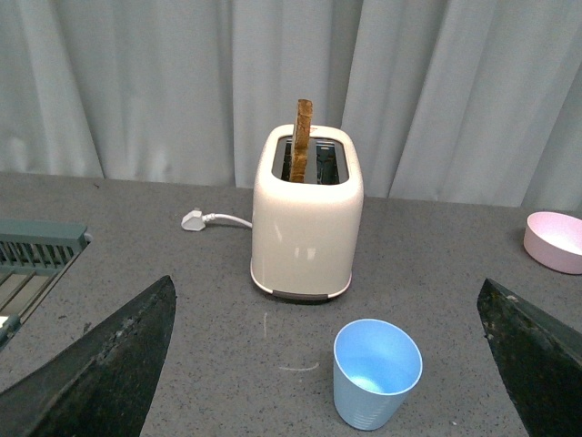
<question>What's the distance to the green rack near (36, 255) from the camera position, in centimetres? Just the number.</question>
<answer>58.6</answer>
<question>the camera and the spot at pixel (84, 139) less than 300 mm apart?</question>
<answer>No.</answer>
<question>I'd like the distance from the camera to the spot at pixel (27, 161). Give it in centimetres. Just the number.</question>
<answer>73.1</answer>
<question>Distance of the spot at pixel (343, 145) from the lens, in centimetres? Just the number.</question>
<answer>50.0</answer>
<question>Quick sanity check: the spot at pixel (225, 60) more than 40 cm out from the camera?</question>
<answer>Yes.</answer>
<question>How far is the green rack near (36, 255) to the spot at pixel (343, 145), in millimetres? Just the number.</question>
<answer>519</answer>
